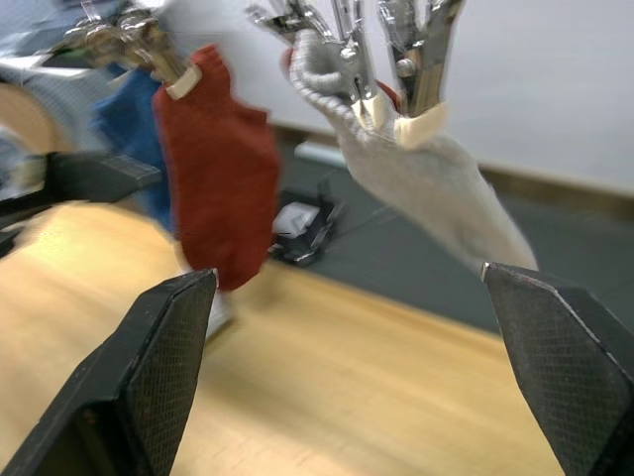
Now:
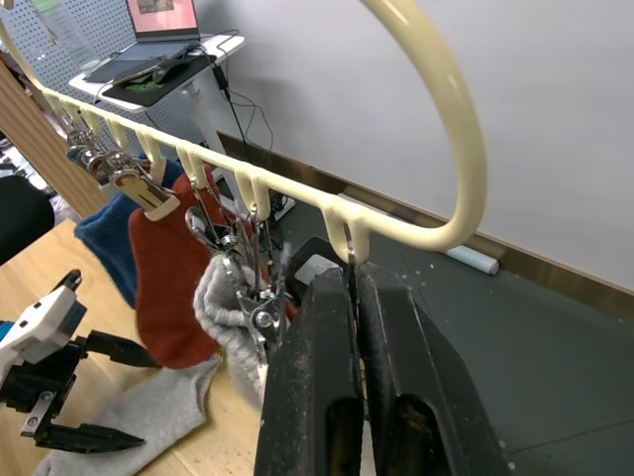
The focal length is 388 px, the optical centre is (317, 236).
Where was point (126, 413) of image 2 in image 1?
hidden
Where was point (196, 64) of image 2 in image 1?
hidden
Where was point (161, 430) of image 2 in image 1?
hidden
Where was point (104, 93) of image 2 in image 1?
[36, 65]
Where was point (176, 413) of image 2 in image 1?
hidden
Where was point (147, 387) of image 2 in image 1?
hidden
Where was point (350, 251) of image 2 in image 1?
moved
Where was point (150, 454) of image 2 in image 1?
hidden
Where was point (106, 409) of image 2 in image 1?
hidden
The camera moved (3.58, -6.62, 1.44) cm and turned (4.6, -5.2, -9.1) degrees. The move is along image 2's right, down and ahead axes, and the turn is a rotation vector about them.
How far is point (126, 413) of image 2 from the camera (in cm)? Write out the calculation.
In image 1: hidden, so can't triangulate
Depth ≈ 35.6 cm
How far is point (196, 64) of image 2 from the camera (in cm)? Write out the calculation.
In image 1: hidden, so can't triangulate
Depth ≈ 108.0 cm
